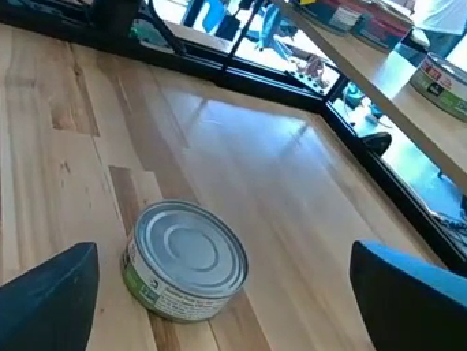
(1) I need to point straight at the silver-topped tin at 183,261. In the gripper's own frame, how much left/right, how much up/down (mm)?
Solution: 15 mm to the left, then 95 mm down
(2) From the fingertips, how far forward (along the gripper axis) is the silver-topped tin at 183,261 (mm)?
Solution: 159 mm
